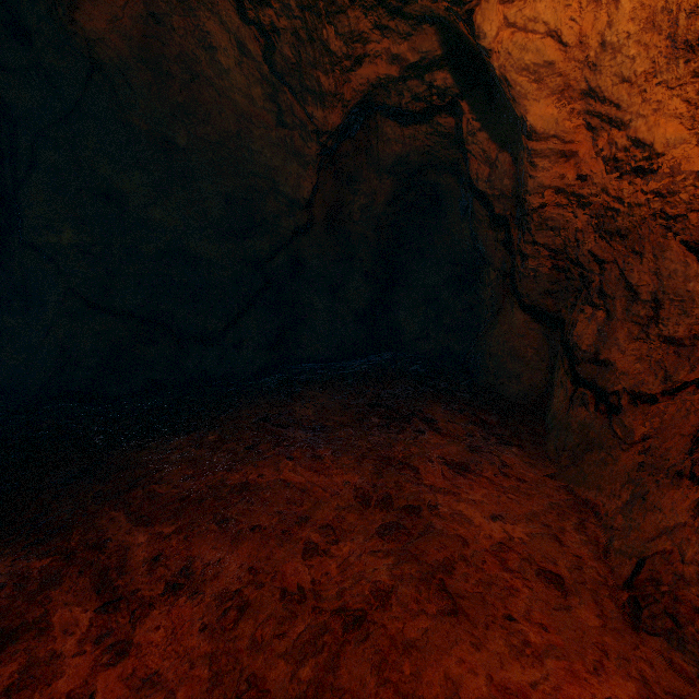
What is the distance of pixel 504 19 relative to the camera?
2.92m

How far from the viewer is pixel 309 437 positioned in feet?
10.2

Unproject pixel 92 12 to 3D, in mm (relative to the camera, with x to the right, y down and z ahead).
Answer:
(-2557, -3350, 3475)

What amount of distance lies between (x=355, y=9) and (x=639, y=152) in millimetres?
2827

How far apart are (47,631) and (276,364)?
13.4ft

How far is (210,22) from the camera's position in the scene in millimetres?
3779

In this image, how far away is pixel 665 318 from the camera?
2510 millimetres

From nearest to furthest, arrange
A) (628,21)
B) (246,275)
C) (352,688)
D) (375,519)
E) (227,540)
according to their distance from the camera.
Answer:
(352,688) → (227,540) → (375,519) → (628,21) → (246,275)

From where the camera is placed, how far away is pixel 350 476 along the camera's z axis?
2566mm

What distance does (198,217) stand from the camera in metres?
5.04

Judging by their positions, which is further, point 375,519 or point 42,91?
point 42,91

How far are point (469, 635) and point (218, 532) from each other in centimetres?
138

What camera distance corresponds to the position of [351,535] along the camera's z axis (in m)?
2.05

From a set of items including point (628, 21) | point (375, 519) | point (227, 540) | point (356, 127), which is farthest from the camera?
point (356, 127)

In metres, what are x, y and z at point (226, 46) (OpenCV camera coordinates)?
(-1.39, -3.42, 3.94)

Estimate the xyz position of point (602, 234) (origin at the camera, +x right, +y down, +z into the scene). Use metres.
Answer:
(2.21, -1.01, 3.06)

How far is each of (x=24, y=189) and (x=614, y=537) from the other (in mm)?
6918

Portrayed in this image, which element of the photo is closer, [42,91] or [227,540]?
[227,540]

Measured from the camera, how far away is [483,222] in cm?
443

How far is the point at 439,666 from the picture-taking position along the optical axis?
1.27 meters

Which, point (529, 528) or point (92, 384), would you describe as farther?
point (92, 384)

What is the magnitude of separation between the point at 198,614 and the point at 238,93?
5178 millimetres

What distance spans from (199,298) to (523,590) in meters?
5.07
